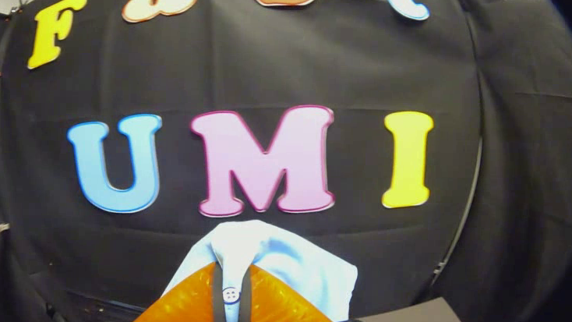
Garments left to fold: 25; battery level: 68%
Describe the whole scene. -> Large colourful cut-out letters are displayed on a black fabric backdrop, with one row fully visible and another cut off at the top. At the bottom, orange gripper fingers appear in front of a pale blue-white item that looks like cloth, with a button visible between them. A dark grey object pokes in at the lower right.
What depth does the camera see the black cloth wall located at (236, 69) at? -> I'd estimate 59.1 centimeters.
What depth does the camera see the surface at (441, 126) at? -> It's about 65.3 centimeters away.
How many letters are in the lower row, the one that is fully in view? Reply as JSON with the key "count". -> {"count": 3}
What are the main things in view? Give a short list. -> Colourful letters, black fabric, a gripper, a pale cloth-like item
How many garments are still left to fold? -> 25 garments
